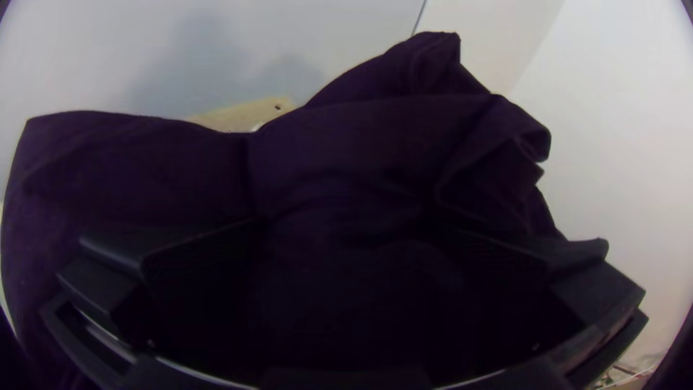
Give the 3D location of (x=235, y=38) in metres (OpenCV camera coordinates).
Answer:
(-0.158, -0.179, 0.292)

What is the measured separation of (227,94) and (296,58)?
5.18 inches

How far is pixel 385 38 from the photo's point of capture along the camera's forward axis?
454mm

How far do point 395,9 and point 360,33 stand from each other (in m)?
0.09

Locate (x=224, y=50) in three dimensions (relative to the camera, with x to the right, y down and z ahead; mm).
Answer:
(-177, -166, 297)

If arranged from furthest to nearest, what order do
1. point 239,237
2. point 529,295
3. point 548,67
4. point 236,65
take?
1. point 548,67
2. point 236,65
3. point 239,237
4. point 529,295

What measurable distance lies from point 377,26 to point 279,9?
0.20 m

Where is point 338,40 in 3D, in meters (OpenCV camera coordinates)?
(-0.015, -0.224, 0.404)

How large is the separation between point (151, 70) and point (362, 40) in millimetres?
368

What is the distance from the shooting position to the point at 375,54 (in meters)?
0.48

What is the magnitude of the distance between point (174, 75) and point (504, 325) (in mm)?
402

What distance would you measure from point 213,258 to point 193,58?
337 mm

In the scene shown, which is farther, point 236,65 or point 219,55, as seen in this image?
point 236,65

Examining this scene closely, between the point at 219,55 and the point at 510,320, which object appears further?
the point at 219,55

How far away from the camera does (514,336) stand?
0.04 m

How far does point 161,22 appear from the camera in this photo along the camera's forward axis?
20.0 centimetres

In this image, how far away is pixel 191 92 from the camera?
0.32 meters

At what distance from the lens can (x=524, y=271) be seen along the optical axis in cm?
3.7

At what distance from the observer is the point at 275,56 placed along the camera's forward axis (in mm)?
364

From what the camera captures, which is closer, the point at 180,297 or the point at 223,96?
the point at 180,297

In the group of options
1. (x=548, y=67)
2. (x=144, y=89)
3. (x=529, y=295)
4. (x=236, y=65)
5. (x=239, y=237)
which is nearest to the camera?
(x=529, y=295)

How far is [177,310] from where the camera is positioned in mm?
36

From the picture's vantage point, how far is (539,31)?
666 mm
